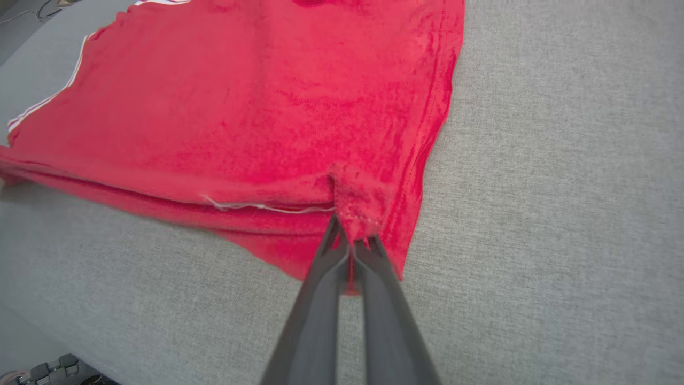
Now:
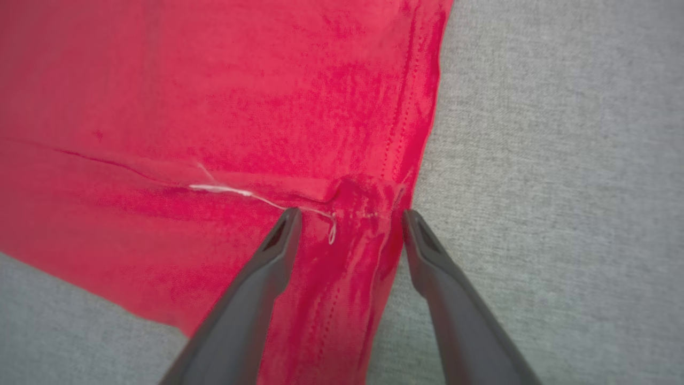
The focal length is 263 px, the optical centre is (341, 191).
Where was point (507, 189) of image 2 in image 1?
[500, 151]
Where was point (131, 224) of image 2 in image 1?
[248, 178]
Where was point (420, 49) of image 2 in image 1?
[440, 72]
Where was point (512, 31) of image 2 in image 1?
[500, 60]
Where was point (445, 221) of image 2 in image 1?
[460, 171]
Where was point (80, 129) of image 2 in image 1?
[211, 121]
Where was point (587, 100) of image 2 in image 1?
[552, 99]
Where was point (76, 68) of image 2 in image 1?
[206, 84]
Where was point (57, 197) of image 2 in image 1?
[193, 163]
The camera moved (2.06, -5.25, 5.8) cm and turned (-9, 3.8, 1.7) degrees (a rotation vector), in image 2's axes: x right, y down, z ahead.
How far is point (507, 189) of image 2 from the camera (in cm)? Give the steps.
Match in image 1: (500, 151)
Lens distortion: small
Corrected for the turn = (500, 151) rotated by (9, -3.8, -1.7) degrees = (481, 105)
Parallax in y = 105 - 189 = -84 px
Pixels from centre = 105 - 191 = -86 px
Depth = (focal length * move down - pixels from centre * move ahead) / parallax = (263 * (-5.25) - (-86) * 5.8) / (-84) = (-1380.75 - (-498.8)) / (-84) = -881.95 / (-84) = 10.5 cm
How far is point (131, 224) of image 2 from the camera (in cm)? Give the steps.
Match in image 1: (248, 178)
Lens distortion: small
Corrected for the turn = (248, 178) rotated by (9, -3.8, -1.7) degrees = (225, 138)
Parallax in x = 225 - 131 = 94 px
Pixels from centre = 225 - 341 = -116 px
Depth = (focal length * move right - pixels from centre * move ahead) / parallax = (263 * 2.06 - (-116) * 5.8) / 94 = (541.78 - (-672.8)) / 94 = 1214.58 / 94 = 12.9 cm
